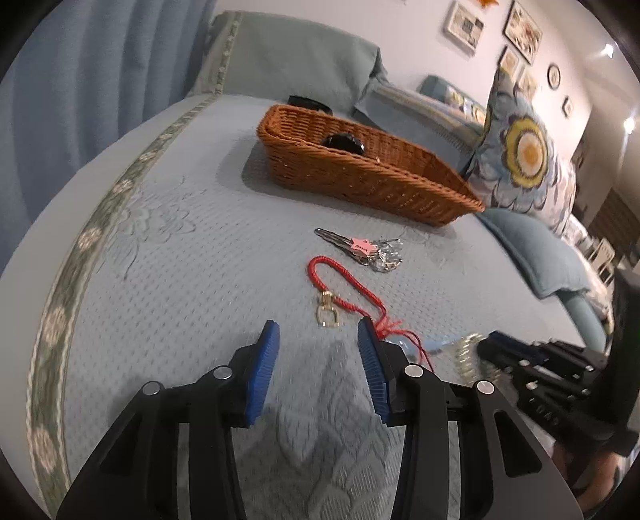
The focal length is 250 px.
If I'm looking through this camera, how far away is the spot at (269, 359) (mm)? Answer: 98mm
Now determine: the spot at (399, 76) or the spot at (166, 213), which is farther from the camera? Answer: The spot at (399, 76)
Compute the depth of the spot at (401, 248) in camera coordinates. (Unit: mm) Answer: 235mm
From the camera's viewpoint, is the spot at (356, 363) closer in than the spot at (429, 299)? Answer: Yes
